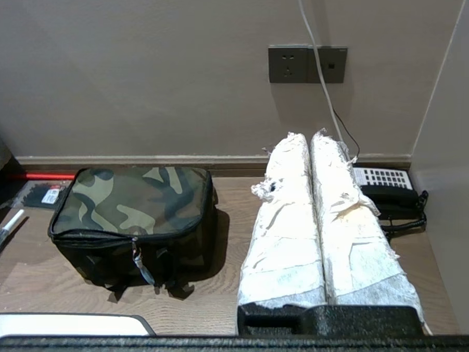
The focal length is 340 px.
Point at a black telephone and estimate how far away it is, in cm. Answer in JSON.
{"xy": [387, 188], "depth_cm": 88.9}
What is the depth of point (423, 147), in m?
0.880
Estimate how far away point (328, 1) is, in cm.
67.3
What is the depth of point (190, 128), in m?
0.906
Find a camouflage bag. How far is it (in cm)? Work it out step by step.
Pixel: (132, 200)
Opposite edges: (130, 280), (133, 166)
Apparent size = sqrt((133 - 130)**2 + (280 - 166)**2) = 114 px
True size ~ 26.3 cm
Distance from the camera = focal length * true size / apparent size = 340 * 26.3 / 114 = 78.4 cm
